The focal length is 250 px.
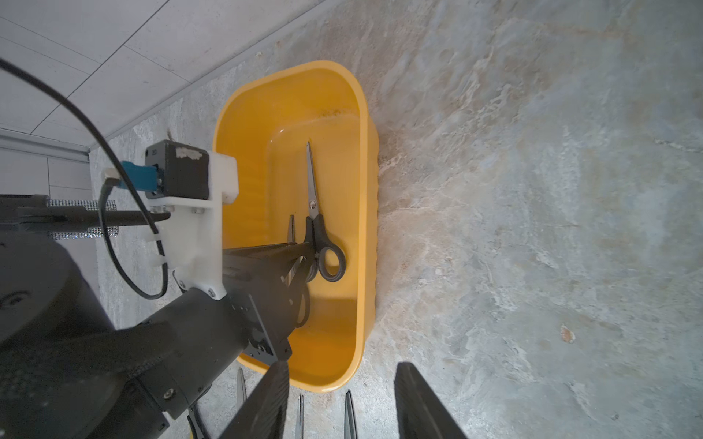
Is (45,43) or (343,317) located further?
(45,43)

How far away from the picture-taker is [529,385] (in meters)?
0.191

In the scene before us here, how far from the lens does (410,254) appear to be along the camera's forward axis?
0.757ft

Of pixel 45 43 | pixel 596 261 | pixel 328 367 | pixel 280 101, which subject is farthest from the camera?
pixel 45 43

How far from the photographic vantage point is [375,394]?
250 millimetres

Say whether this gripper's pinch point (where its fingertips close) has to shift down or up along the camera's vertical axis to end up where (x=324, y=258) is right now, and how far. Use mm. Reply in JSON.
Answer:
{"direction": "up", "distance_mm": 24}

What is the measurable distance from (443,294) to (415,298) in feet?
0.083

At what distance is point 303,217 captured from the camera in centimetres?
28.0

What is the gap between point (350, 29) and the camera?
251 mm

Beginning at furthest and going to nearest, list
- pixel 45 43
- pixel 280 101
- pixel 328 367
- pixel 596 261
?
pixel 45 43 > pixel 280 101 > pixel 328 367 > pixel 596 261

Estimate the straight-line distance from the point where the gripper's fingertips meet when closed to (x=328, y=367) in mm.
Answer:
149

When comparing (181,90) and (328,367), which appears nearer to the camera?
(328,367)

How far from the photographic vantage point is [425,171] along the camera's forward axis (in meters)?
0.222

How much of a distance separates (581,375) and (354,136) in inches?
10.08

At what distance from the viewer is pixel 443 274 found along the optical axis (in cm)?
21.8

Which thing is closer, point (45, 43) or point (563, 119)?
point (563, 119)

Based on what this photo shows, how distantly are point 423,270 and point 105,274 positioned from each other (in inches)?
26.60

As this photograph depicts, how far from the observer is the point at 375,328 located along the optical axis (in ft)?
0.817

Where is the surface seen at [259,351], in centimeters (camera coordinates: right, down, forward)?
(-6.3, 8.5, 19.0)

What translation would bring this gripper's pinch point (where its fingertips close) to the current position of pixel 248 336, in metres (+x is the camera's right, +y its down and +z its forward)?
(-0.071, 0.023, 0.094)

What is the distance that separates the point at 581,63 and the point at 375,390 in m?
0.302

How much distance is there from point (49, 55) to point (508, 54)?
1.803 ft

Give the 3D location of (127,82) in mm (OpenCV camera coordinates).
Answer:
(-336, -222, 390)

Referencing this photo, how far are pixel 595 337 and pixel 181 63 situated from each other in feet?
1.781

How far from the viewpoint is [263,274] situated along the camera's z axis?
0.186 m

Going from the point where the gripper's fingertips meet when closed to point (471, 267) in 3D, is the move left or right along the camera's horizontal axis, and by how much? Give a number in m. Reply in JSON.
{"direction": "right", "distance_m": 0.110}

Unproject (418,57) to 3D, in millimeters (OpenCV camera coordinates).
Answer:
(70, -147, 221)
